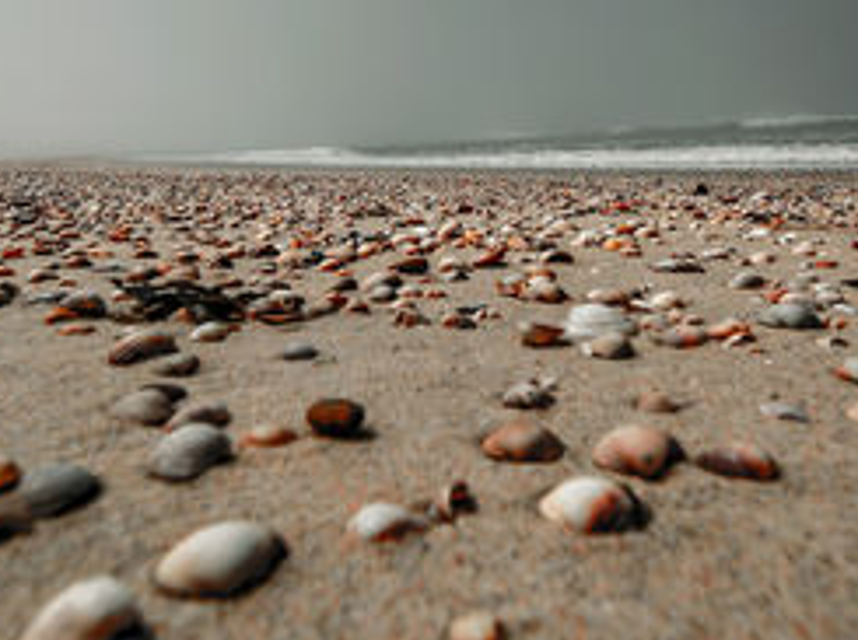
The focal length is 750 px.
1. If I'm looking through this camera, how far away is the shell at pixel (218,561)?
Roughly 19.5 cm
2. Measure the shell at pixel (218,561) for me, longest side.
Roughly 3.5 cm
